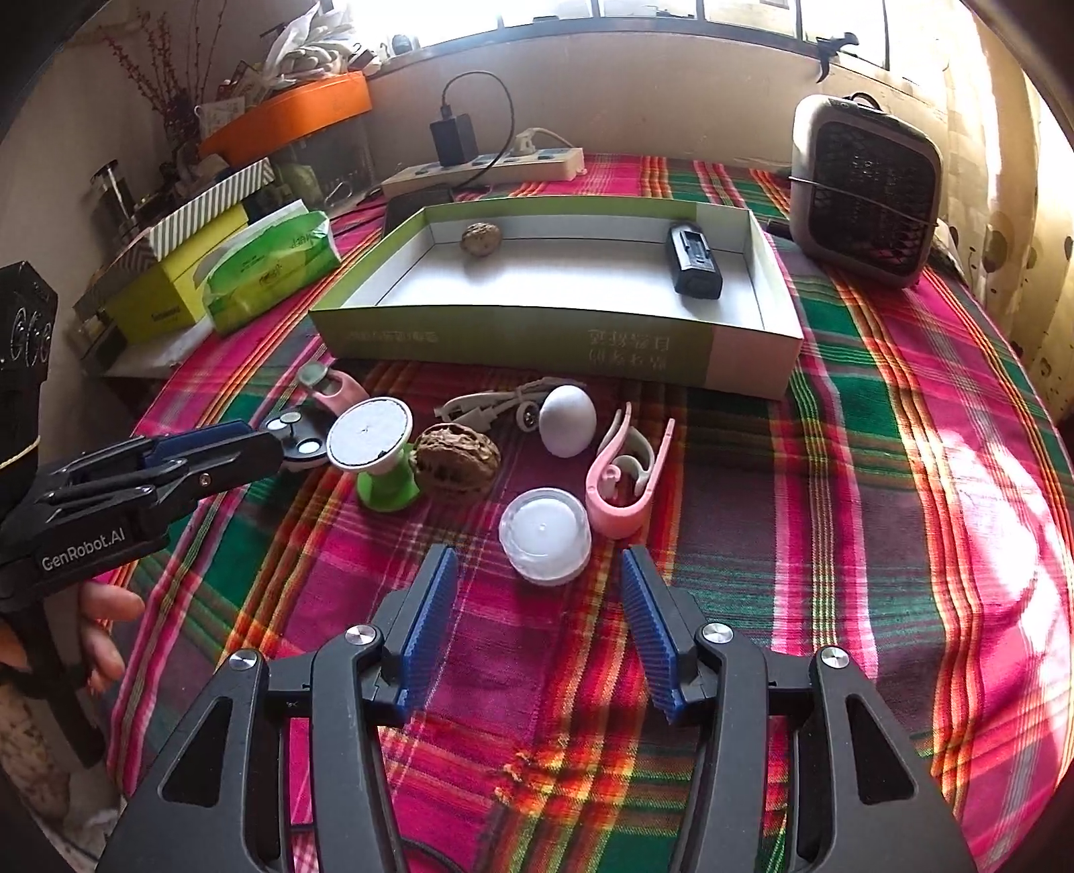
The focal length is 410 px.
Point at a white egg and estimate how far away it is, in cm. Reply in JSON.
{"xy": [568, 416], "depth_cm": 14.3}
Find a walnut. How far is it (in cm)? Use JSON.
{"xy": [453, 458], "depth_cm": 13.4}
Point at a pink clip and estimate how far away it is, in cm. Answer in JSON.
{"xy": [617, 522], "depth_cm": 12.3}
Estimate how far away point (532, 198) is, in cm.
25.0
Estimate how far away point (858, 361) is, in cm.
16.6
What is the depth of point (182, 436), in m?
0.143
